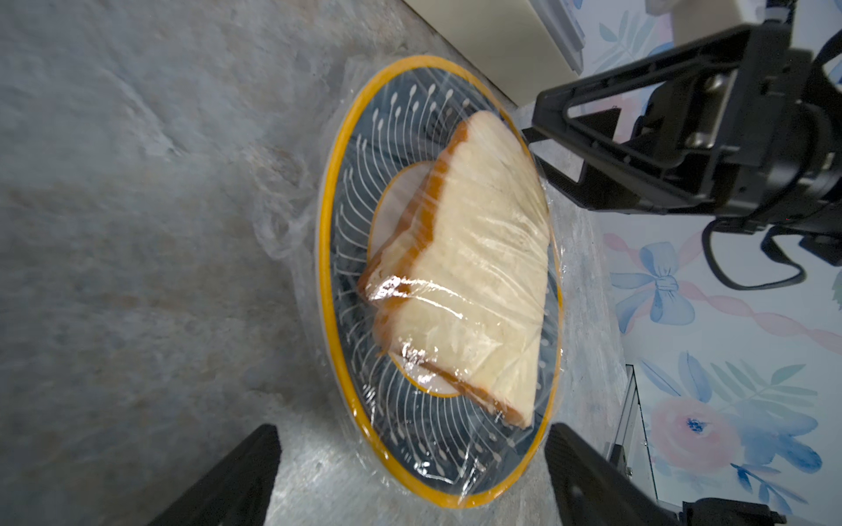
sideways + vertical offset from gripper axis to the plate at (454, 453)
right 1.8cm, down 4.6cm
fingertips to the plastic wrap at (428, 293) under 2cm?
no
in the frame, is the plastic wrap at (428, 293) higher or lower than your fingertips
higher
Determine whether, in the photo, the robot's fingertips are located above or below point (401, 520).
above
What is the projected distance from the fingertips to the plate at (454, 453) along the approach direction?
2.3cm
